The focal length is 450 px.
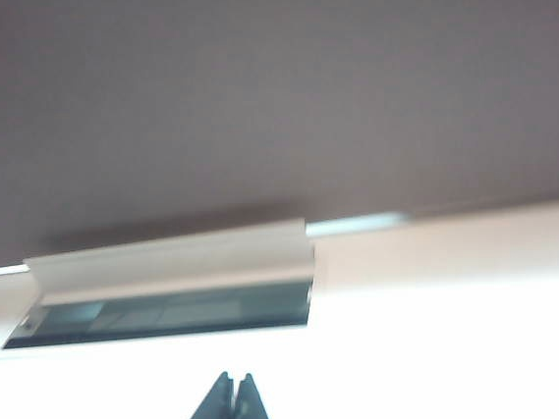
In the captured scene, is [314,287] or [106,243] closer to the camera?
[314,287]

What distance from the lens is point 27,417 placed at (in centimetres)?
43.7

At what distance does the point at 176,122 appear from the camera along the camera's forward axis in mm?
479

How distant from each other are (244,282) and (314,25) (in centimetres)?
28.1

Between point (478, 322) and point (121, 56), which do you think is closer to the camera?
point (478, 322)

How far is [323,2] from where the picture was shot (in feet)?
1.308

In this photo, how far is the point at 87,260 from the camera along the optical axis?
1.836 ft

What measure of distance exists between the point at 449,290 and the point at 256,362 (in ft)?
0.625

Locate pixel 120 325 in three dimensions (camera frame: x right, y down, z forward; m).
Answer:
(-0.183, 0.133, 0.512)

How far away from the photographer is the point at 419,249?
1.552 ft

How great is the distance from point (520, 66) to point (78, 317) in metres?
0.553

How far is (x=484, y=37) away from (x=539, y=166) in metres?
0.154

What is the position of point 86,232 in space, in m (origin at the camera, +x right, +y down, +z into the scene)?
(-0.252, 0.030, 0.586)

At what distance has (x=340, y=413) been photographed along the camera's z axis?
345 millimetres

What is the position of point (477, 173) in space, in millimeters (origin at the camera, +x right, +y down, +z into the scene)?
(212, -39, 480)

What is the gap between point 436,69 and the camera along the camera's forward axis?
1.388 feet

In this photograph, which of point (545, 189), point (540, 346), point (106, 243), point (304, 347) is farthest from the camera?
point (106, 243)

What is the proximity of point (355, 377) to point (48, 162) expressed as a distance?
1.369ft

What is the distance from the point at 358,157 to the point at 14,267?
0.517m

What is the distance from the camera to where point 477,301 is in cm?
39.7

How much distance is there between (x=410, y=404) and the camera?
334 millimetres

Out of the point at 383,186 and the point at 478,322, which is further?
the point at 383,186

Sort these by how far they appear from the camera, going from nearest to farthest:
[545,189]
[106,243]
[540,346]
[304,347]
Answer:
1. [540,346]
2. [304,347]
3. [545,189]
4. [106,243]
